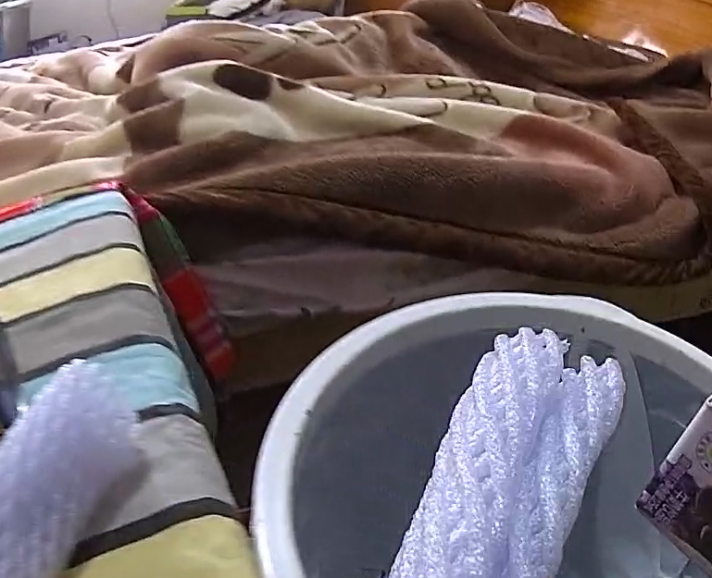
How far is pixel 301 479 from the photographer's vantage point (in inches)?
7.36

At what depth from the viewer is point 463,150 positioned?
65.4cm

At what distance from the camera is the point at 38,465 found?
0.152 meters

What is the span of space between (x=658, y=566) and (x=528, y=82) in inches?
33.80

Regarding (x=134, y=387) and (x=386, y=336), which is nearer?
(x=134, y=387)

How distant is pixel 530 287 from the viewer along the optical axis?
22.03 inches

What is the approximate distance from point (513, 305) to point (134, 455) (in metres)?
0.182

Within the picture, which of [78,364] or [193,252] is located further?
[193,252]

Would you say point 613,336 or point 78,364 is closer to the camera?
point 78,364

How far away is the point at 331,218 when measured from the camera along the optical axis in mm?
493

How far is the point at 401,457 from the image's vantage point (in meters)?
0.258

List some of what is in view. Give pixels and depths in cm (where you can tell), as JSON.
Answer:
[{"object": "rumpled brown blanket", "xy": [447, 161], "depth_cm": 52.8}, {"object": "striped cover", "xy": [95, 309], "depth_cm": 26.9}, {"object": "white foam fruit net", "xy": [498, 531]}]

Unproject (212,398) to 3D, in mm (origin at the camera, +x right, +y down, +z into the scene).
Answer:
(-131, 92, 497)

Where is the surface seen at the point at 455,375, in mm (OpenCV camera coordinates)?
(47, 41, 267)

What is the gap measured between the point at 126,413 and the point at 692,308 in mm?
839

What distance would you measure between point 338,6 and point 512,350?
260.3 centimetres

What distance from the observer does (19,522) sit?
0.139 metres

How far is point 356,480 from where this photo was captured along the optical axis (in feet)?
0.765
